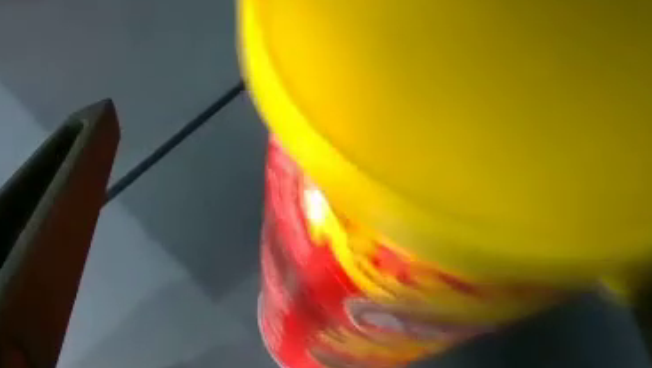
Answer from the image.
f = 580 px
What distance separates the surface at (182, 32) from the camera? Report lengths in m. 0.330 metres.
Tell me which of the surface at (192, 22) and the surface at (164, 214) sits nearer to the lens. The surface at (164, 214).
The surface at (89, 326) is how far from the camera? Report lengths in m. 0.255 metres.
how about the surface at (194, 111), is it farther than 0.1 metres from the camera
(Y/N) Y.
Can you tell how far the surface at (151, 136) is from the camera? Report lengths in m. 0.299 metres.
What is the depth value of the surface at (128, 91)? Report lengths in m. 0.309 metres.
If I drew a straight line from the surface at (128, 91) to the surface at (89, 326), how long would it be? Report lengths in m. 0.124 metres.
